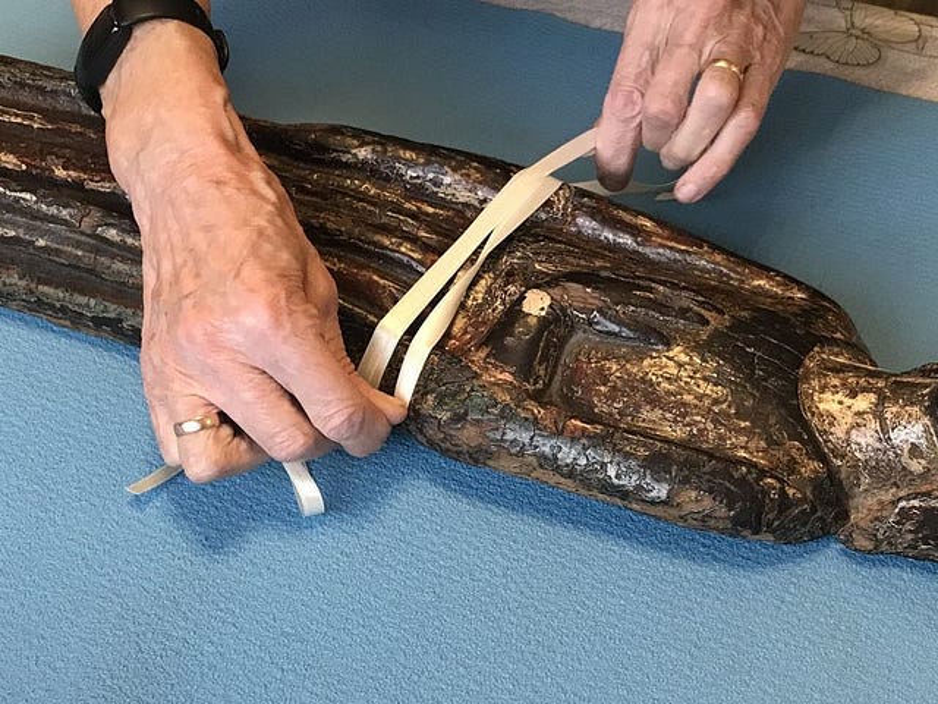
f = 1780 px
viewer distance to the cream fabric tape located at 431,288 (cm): 85.4
